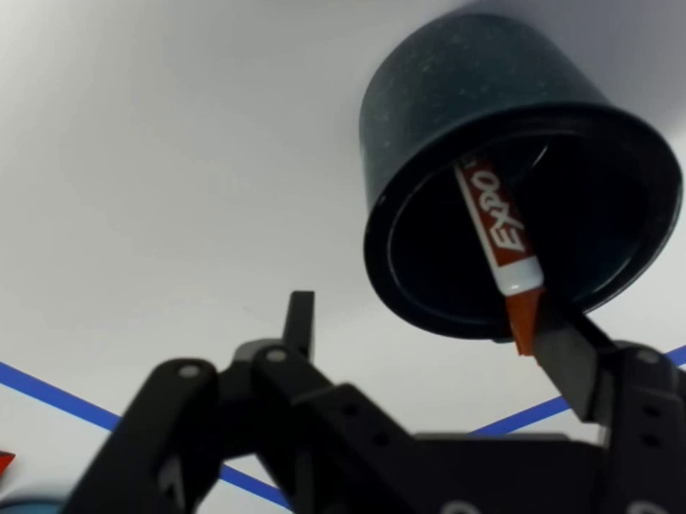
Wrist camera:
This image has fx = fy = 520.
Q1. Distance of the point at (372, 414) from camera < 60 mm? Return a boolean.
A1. false

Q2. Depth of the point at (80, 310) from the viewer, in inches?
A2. 12.8 in

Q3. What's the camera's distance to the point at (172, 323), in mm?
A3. 337 mm

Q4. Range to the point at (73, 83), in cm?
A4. 22.6 cm

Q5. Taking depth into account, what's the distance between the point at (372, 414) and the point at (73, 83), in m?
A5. 0.209 m

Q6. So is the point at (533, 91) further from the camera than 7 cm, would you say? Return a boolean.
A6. true

